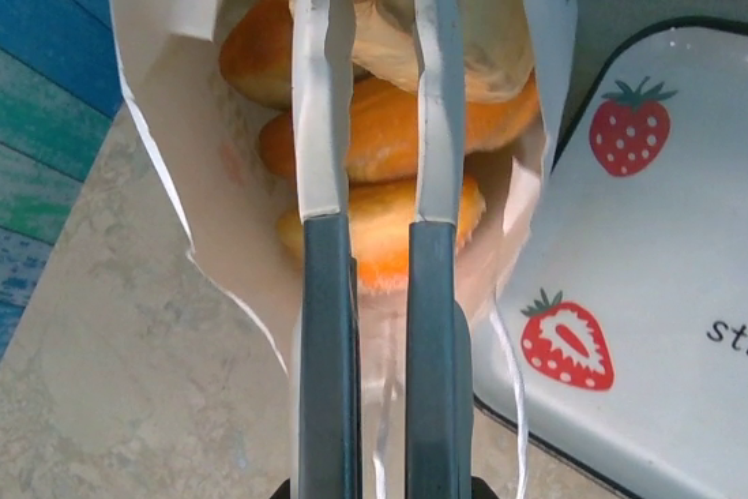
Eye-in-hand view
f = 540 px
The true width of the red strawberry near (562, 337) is forty-four millimetres.
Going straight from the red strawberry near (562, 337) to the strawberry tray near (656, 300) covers fifty-six millimetres.
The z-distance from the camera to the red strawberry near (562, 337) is three hundred twenty-one millimetres.
